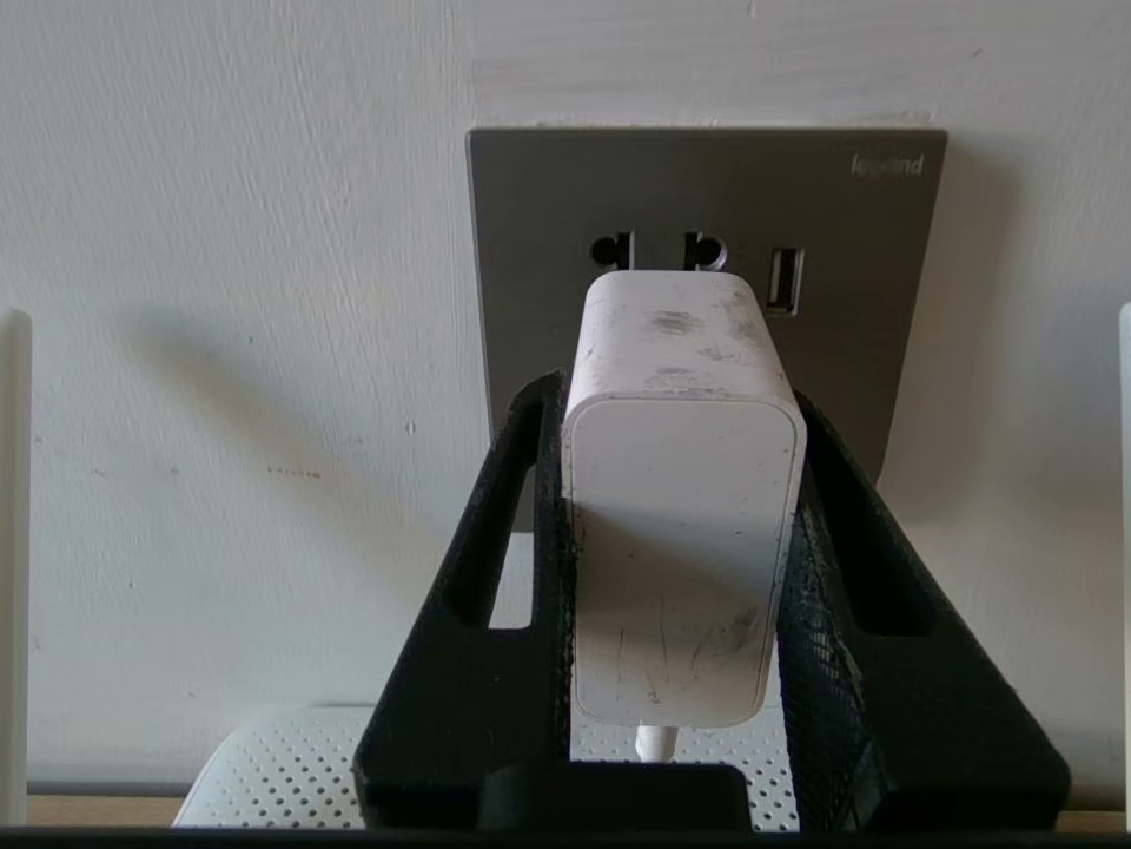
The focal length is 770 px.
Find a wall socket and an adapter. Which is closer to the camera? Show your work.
Wall socket: at (879, 224), depth ≈ 13.9 cm
Adapter: at (682, 495), depth ≈ 9.2 cm
Depths: 9.2 < 13.9
Answer: adapter
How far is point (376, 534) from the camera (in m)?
0.185
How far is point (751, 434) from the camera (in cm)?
8.8
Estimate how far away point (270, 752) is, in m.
0.199
